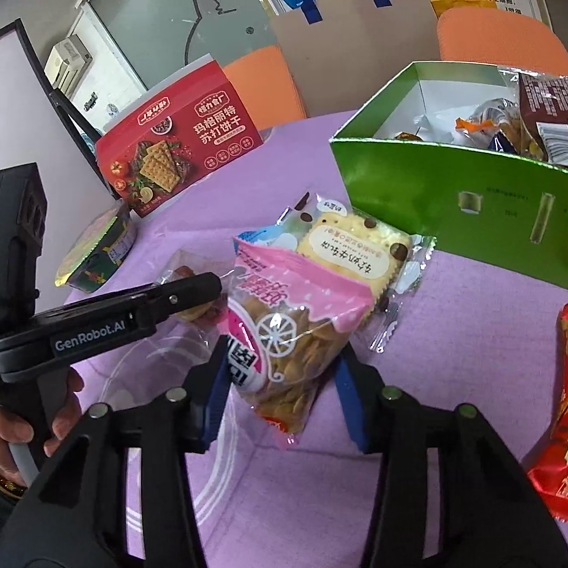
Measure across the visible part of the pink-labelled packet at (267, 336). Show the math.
Real span ≈ 6.2 cm
Edge pixels: (237, 389), (311, 260)
Span in the image = √((311 - 237)² + (389 - 260)²) = 149 px
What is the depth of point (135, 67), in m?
0.938
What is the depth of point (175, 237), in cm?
28.2
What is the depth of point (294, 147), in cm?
30.0
